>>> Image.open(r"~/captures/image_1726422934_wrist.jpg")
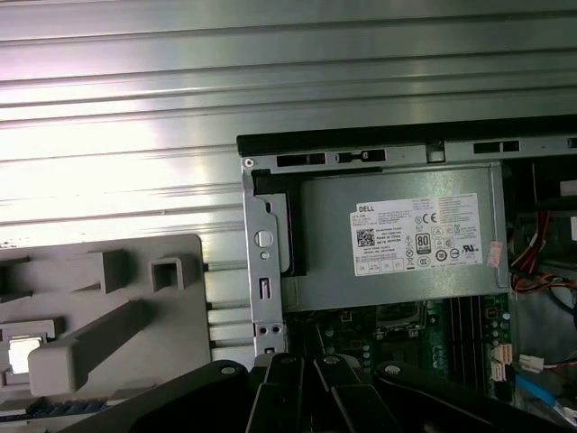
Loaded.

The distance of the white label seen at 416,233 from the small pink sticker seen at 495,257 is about 5.1 centimeters.
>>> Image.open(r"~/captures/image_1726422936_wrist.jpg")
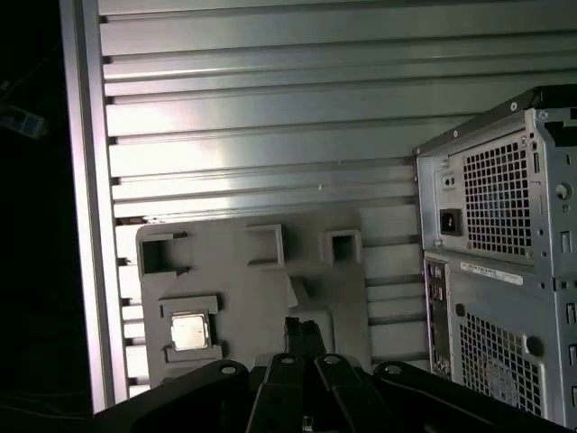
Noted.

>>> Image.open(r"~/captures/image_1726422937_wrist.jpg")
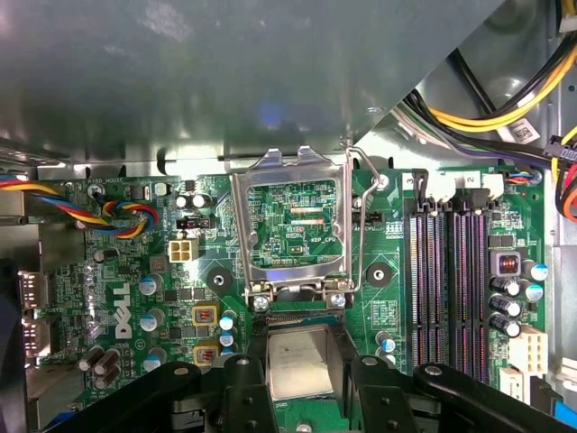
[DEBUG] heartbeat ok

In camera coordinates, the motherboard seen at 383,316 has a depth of 17.0 centimeters.
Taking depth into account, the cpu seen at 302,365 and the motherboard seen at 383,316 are 4.5 centimeters apart.
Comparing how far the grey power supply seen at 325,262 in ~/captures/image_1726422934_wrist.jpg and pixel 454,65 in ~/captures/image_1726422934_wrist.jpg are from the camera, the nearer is the grey power supply seen at 325,262 in ~/captures/image_1726422934_wrist.jpg.
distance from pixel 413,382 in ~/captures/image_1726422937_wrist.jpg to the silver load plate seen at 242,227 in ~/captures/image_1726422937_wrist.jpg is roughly 8.4 centimeters
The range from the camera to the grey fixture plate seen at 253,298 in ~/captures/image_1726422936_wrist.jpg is 34.9 centimeters.
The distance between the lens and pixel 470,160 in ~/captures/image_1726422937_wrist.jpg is 17.4 centimeters.
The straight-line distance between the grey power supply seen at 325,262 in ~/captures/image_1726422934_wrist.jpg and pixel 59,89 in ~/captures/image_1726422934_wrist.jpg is 33.5 centimeters.
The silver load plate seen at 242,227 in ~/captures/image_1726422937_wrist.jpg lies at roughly 14.7 centimeters from the camera.
